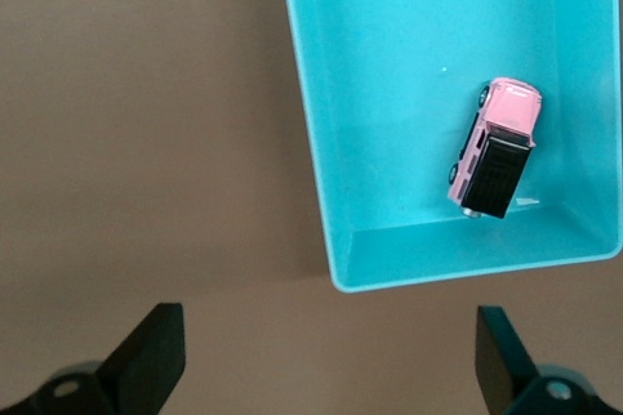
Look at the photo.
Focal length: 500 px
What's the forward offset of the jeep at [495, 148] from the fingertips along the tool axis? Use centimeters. 27.6 cm.
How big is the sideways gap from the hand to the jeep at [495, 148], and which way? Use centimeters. 12.5 cm right.
